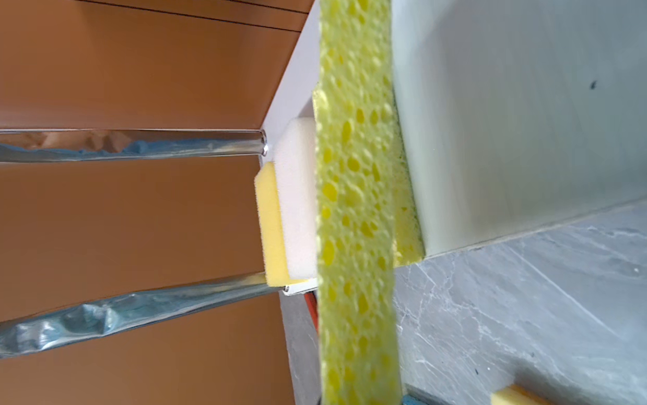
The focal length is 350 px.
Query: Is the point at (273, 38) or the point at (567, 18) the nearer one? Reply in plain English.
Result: In the depth comparison of the point at (273, 38) and the point at (567, 18), the closer one is the point at (567, 18).
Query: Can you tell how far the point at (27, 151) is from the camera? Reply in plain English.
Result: The depth at the point at (27, 151) is 36.6 cm.
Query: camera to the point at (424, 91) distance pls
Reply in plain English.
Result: The distance between the lens and the point at (424, 91) is 16.1 cm.
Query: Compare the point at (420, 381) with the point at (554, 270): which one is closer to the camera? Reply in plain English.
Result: Weighing the point at (420, 381) against the point at (554, 270) for camera distance, the nearer is the point at (554, 270).
